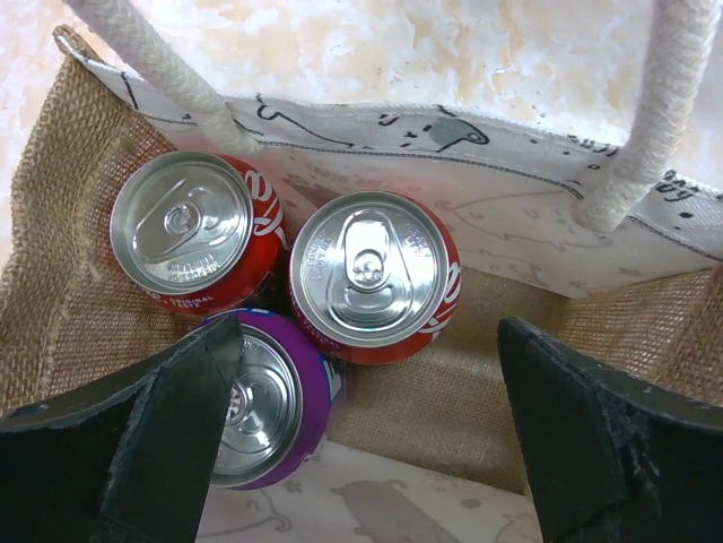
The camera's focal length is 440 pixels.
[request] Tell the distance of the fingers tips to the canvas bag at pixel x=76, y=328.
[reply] Measured at the fingertips, my distance to the canvas bag at pixel x=76, y=328 is 10.4 cm.
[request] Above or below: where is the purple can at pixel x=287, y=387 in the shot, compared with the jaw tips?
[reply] The purple can at pixel x=287, y=387 appears below the jaw tips in the shot.
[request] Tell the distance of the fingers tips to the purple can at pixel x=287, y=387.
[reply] Measured at the fingertips, my distance to the purple can at pixel x=287, y=387 is 3.4 cm.
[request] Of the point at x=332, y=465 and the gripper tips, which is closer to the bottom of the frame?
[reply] The point at x=332, y=465 is closer to the bottom edge than the gripper tips.
